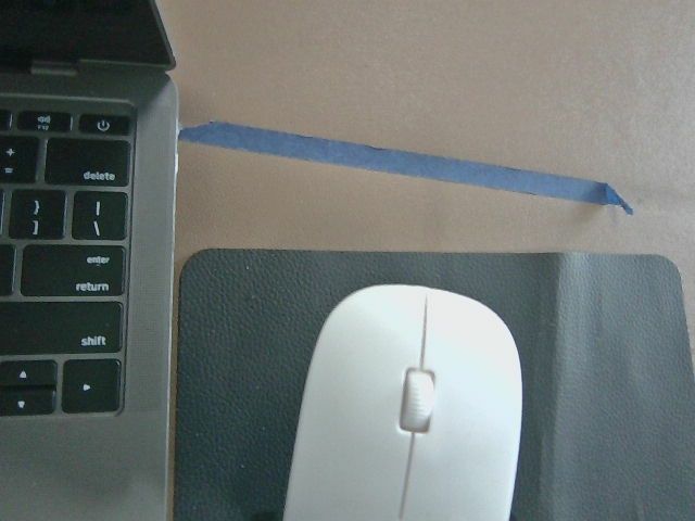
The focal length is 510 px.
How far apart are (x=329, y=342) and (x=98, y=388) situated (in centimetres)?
8.4

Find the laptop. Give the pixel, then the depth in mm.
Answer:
(87, 218), 170 mm

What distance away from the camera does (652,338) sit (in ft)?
0.694

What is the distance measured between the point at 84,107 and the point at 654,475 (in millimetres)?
258

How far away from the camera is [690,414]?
21.0cm

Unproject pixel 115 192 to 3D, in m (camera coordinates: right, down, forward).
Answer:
(-0.079, -0.024, 0.173)

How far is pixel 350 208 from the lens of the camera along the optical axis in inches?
7.75

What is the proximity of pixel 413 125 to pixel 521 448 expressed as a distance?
0.440 ft

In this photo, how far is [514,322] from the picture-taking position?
20.1cm

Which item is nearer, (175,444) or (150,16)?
(150,16)

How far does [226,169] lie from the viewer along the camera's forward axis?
19.0cm

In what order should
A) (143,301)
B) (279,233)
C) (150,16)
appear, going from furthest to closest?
(279,233)
(143,301)
(150,16)

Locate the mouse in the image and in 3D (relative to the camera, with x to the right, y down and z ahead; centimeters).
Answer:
(407, 402), at (1.5, 3.4, 12.5)

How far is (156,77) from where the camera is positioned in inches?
7.15

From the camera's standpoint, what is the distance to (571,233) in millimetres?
213

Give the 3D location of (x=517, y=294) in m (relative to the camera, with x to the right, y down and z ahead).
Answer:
(0.068, 0.013, 0.203)

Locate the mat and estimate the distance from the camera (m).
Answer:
(609, 357), 0.206 m

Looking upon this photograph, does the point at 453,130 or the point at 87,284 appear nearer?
the point at 87,284

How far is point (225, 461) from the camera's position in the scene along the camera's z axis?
0.173m

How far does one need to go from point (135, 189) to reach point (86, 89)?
40mm
